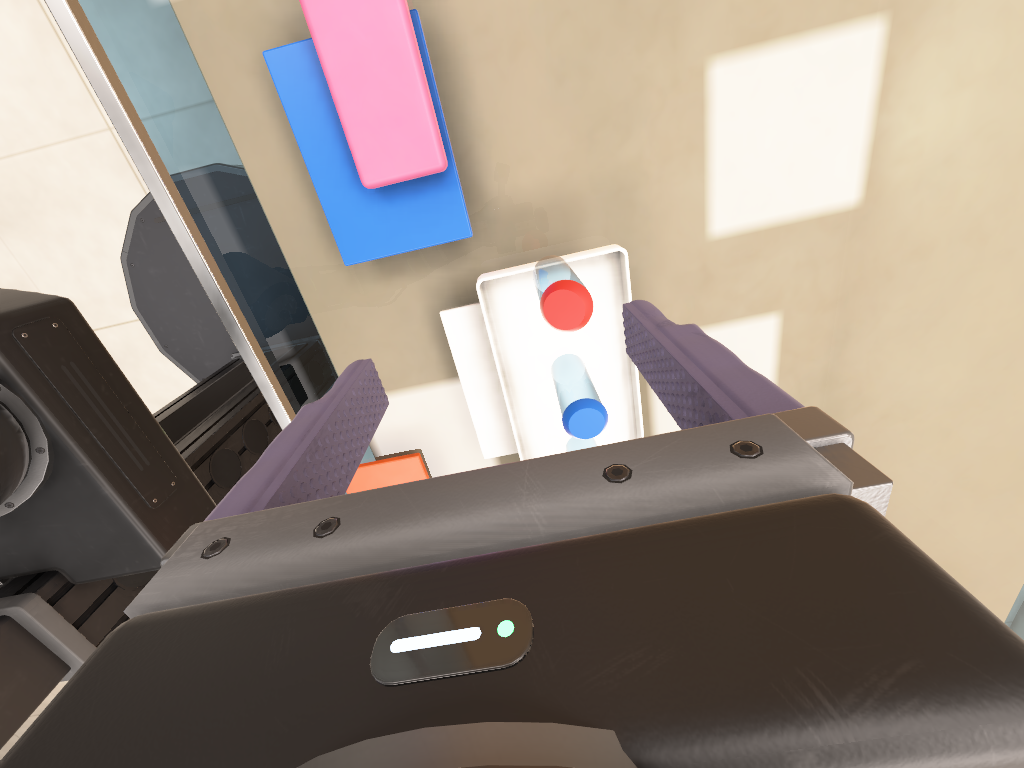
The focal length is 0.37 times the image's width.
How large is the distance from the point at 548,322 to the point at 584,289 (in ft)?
0.102

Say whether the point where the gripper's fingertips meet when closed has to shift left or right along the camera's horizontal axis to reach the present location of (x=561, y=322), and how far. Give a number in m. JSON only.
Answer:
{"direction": "right", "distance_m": 0.037}

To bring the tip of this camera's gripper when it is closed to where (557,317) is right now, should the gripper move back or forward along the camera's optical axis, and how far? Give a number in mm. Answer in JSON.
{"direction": "forward", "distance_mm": 78}

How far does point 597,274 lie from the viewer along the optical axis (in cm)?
36.9

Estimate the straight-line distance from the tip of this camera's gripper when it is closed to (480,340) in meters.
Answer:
0.233

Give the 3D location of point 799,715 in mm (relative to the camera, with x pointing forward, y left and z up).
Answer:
(36, -25, -29)

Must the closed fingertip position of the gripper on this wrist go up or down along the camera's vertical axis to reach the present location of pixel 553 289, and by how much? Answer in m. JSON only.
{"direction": "up", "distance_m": 0.046}

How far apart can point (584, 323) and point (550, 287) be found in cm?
3.1

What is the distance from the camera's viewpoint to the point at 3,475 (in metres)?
0.311

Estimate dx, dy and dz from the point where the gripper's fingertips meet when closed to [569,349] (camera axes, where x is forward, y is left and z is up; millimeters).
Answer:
(215, -61, 21)

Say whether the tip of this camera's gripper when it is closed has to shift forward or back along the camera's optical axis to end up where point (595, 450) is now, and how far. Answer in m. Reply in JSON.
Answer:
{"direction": "back", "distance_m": 0.111}

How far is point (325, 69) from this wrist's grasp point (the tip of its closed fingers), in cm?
27.0

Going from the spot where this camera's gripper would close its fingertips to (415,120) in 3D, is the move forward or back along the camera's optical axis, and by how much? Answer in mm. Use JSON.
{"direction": "forward", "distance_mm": 124}

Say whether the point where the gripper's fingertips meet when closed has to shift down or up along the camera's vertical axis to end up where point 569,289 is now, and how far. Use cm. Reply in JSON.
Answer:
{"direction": "up", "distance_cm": 4.5}

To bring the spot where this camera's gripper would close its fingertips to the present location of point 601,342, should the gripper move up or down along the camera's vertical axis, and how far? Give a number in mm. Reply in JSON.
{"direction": "up", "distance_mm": 27}

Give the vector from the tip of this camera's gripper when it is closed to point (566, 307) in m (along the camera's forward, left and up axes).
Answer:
(0.073, -0.039, 0.035)

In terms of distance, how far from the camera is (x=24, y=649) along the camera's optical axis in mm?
390

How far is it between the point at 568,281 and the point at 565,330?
0.102 feet

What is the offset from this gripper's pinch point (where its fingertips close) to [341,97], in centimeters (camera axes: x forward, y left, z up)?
(11.7, 11.9, 19.6)

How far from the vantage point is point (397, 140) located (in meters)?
0.315
